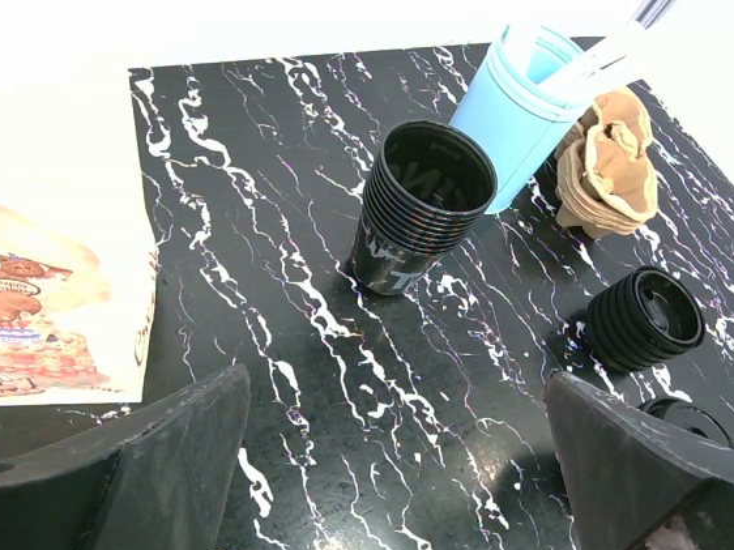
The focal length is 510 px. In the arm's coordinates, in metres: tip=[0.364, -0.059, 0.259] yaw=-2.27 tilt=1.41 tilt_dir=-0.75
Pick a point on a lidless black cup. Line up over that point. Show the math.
Lidless black cup: at (432, 182)
Spot straight below the gripper: (285, 518)
Gap right in the image ≈ 0.075 m
Gap up in the image ≈ 0.251 m
Image right, in the arm's axes = (cos(yaw), sin(yaw)) = (cos(-2.27), sin(-2.27)) = (-0.644, -0.765)
Image up, in the arm's axes = (-sin(yaw), cos(yaw)) = (0.765, -0.644)
Move = gap right * image right + gap up * image up = 0.075 * (-0.644, -0.765) + 0.251 * (0.765, -0.644) = (0.144, -0.219) m
New position = tip + move = (0.364, -0.059) + (0.144, -0.219) = (0.508, -0.278) m
Distance to move = sqrt(0.144^2 + (-0.219)^2) = 0.262 m
Lined up before the move (within 0.02 m)? 0.262 >= 0.02, so no
